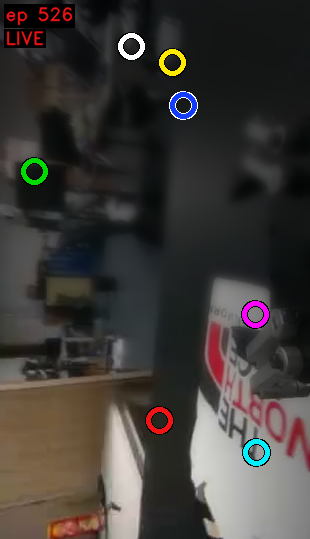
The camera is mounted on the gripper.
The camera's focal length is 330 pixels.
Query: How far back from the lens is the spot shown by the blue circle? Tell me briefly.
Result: Estimated at 23.3 inches.
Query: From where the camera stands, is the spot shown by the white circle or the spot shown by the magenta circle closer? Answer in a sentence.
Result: The spot shown by the magenta circle is closer to the camera.
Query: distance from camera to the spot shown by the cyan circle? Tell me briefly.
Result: Around 12.3 inches.
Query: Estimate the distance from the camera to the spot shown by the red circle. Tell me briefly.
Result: Its depth is about 26.8 inches.
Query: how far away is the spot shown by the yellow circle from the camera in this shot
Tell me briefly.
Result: 101.5 inches, roughly.
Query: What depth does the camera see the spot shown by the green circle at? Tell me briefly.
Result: The depth is 87.7 inches.
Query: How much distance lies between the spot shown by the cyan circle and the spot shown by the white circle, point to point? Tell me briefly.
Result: About 81.0 inches apart.
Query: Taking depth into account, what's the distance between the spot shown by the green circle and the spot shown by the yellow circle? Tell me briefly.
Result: That's roughly 54.5 inches.
